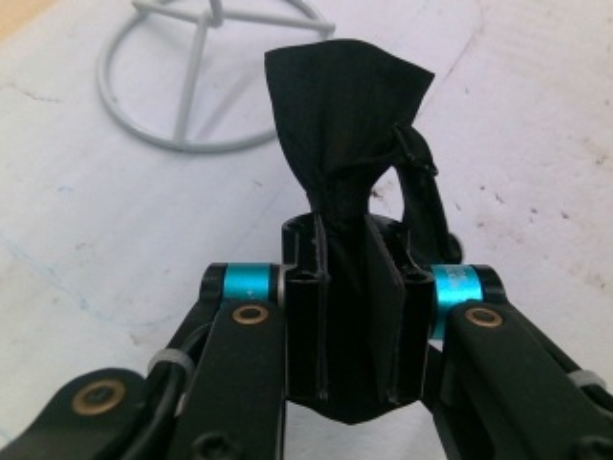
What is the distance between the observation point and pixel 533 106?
0.737 feet

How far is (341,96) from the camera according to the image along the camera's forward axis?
3.77 inches

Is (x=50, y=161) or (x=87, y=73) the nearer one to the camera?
(x=50, y=161)

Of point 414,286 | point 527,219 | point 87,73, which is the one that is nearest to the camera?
point 414,286

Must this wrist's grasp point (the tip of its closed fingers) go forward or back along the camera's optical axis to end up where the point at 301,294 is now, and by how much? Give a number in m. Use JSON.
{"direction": "back", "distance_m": 0.033}

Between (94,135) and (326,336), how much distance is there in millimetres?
191

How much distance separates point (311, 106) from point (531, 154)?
162mm

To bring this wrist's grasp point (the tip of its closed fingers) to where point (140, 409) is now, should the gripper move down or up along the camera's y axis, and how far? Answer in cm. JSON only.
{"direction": "down", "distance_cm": 1.6}

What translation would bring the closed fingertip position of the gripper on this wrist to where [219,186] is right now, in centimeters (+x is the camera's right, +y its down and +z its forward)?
(-5.1, -2.9, 9.0)

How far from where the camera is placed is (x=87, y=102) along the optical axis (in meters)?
0.228

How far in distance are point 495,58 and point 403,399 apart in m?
0.225

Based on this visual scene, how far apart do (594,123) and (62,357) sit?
279 mm

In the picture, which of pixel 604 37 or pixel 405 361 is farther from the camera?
pixel 604 37

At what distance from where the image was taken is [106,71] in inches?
9.29

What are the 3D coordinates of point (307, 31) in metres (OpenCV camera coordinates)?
(0.000, -0.121, 0.252)

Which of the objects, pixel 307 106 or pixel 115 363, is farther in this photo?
pixel 115 363

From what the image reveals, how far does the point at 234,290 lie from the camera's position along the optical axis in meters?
0.085

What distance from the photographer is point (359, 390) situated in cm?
8.4

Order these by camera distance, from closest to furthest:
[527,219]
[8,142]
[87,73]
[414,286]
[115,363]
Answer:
[414,286] → [115,363] → [527,219] → [8,142] → [87,73]

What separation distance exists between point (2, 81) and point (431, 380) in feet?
0.911

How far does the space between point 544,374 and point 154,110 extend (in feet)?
0.728

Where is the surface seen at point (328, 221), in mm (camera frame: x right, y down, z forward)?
(5, -2, 90)

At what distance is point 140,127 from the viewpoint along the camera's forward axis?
216 millimetres

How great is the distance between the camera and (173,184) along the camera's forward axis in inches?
8.04

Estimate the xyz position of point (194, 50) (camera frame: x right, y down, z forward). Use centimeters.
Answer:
(-5.8, -9.2, 21.2)

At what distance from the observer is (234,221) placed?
0.195 m

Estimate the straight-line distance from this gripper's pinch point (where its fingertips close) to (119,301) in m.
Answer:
0.112
